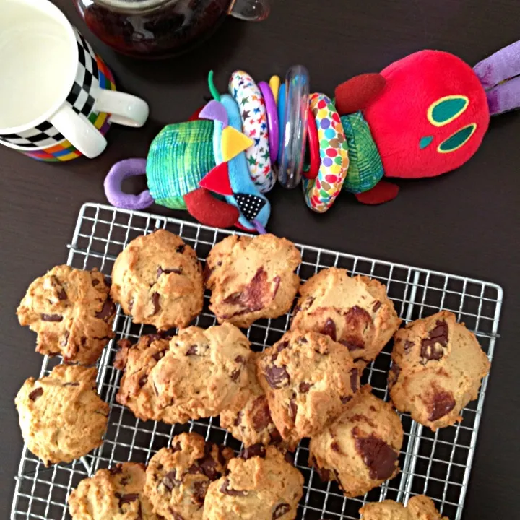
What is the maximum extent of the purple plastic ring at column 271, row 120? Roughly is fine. 60 millimetres
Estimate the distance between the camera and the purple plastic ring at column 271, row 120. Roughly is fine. 583 millimetres
